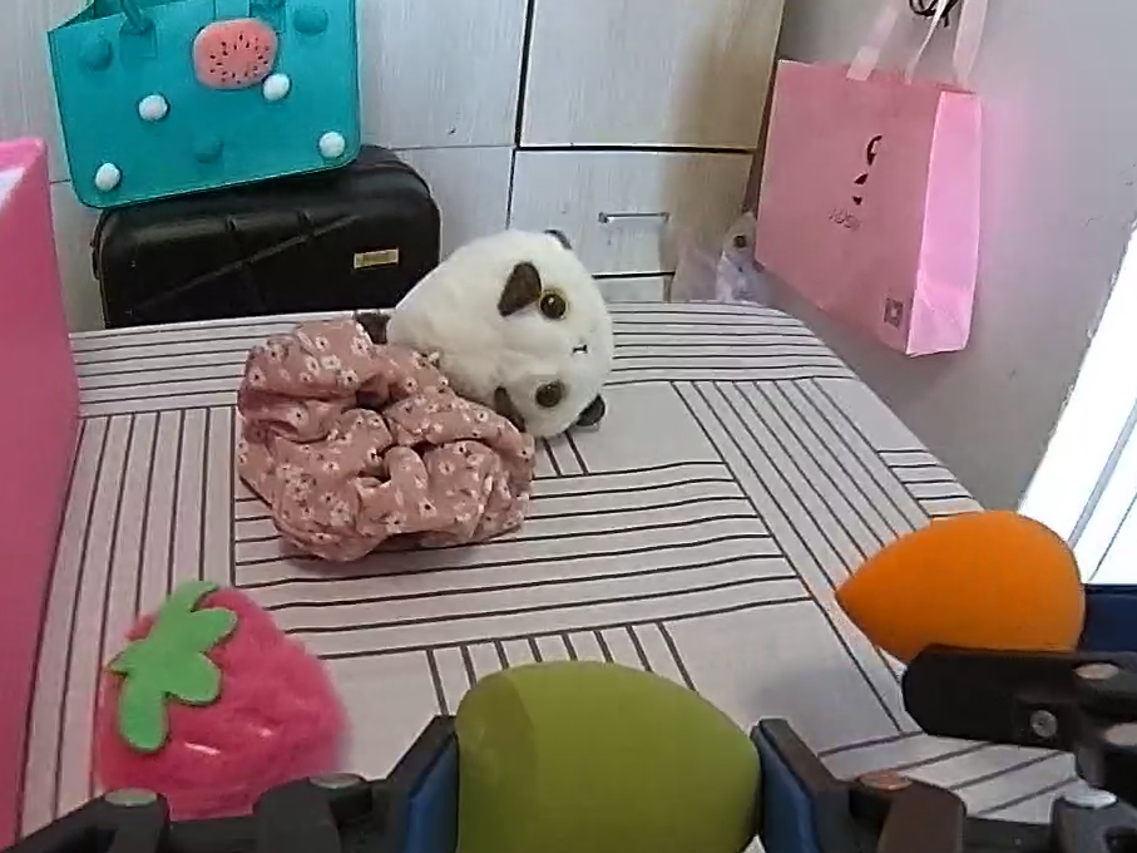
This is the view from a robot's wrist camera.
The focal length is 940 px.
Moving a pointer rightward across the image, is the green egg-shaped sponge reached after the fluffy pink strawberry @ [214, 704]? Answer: yes
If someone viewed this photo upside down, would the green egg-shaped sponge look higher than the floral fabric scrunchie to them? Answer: yes
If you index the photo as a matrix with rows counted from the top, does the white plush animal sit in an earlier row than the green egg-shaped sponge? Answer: yes
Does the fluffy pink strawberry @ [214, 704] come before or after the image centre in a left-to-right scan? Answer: before
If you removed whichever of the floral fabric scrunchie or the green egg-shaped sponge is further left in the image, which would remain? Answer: the green egg-shaped sponge
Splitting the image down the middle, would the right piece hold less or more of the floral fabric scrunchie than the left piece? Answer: less
